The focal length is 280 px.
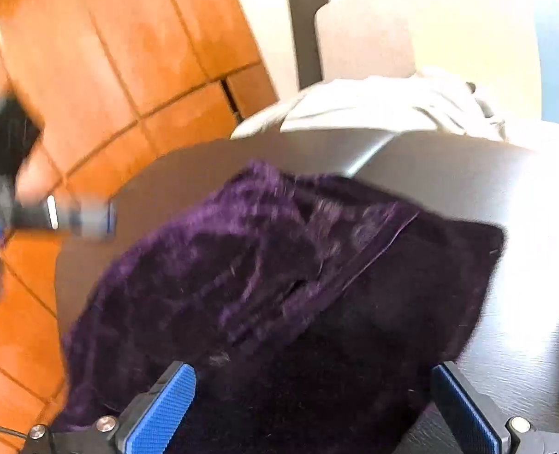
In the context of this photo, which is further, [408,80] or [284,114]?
[284,114]

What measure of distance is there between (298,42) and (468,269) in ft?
3.89

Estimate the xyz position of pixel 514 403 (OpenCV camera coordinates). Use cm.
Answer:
(12.4, 8.7, 8.8)

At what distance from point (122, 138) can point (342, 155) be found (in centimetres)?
95.5

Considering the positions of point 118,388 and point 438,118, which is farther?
point 438,118

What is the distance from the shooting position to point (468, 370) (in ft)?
0.38

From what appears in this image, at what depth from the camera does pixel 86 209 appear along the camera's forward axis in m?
0.17

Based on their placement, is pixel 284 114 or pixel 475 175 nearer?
pixel 475 175

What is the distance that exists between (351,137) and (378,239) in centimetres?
26.9

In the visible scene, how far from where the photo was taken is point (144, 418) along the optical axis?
68mm

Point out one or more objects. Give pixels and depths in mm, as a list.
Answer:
- grey folded garment [386,109]: 626 mm
- purple velvet garment [294,307]: 183 mm

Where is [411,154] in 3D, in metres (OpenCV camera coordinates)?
(0.164, -0.099, 0.327)

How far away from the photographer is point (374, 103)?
2.162ft

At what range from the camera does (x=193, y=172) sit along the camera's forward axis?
58.4cm

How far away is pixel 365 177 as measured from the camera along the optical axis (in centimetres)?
31.5

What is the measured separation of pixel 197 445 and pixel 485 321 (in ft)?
0.64

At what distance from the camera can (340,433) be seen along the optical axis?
11.4cm

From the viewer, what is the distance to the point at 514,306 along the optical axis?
0.431ft
